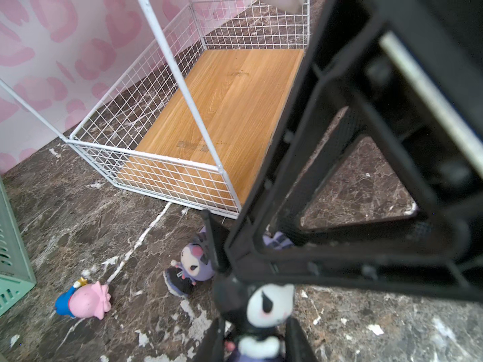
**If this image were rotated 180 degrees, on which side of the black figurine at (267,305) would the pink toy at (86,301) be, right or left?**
Right

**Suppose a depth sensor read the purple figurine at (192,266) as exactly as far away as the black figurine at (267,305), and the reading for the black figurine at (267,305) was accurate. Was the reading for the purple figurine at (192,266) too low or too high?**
Too low

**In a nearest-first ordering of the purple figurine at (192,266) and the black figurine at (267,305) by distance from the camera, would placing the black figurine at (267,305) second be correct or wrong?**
Wrong

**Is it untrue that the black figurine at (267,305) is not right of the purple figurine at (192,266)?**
Yes

